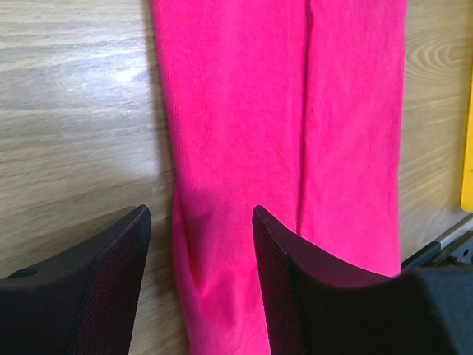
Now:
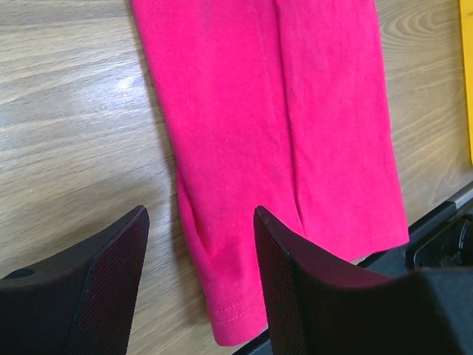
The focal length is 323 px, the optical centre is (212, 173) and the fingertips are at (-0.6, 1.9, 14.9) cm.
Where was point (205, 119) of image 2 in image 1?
[216, 133]
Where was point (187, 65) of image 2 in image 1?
[204, 66]
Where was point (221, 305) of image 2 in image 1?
out of view
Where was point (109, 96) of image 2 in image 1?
[105, 89]
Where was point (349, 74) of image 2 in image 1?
[369, 101]
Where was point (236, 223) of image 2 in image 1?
[233, 257]
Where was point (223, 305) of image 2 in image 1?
out of view
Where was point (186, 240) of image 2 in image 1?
[174, 271]
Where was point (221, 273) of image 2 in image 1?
[212, 318]
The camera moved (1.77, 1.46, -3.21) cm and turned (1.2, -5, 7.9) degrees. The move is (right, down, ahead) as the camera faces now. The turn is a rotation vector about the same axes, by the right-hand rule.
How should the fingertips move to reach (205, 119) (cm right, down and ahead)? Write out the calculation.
Same point in image 1: (216, 133)
Lens distortion: small
Without the rotation = (216, 133) rotated by (-1.2, 5, -7.9) degrees = (239, 138)
Disparity in x = 239 - 205 = 34 px
Pixels from centre = 239 - 212 = 27 px
Depth = (focal length * move right - pixels from centre * move ahead) / disparity = (323 * 1.77 - 27 * (-3.21)) / 34 = (571.71 - (-86.67)) / 34 = 658.38 / 34 = 19.4 cm
Right of the camera = (x - centre x) * depth / focal length = (205 - 212) * 19.4 / 323 = -0.4 cm
Down from the camera = (y - centre y) * depth / focal length = (119 - 173) * 19.4 / 323 = -3.2 cm
Offset = (right, down, depth) - fingertips = (-0.4, -3.2, 19.4) - (-0.6, 1.9, 14.9) = (0.2, -5.1, 4.5) cm
Between the fingers? no
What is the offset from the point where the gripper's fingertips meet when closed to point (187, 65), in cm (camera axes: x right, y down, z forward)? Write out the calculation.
Same point in image 1: (204, 66)
Lens distortion: small
Without the rotation = (204, 66) rotated by (-1.2, 5, -7.9) degrees = (218, 74)
Disparity in x = 218 - 187 = 31 px
Pixels from centre = 218 - 212 = 6 px
Depth = (focal length * move right - pixels from centre * move ahead) / disparity = (323 * 1.77 - 6 * (-3.21)) / 31 = (571.71 - (-19.26)) / 31 = 590.97 / 31 = 19.1 cm
Right of the camera = (x - centre x) * depth / focal length = (187 - 212) * 19.1 / 323 = -1.5 cm
Down from the camera = (y - centre y) * depth / focal length = (65 - 173) * 19.1 / 323 = -6.4 cm
Offset = (right, down, depth) - fingertips = (-1.5, -6.4, 19.1) - (-0.6, 1.9, 14.9) = (-0.9, -8.3, 4.2) cm
Between the fingers? no
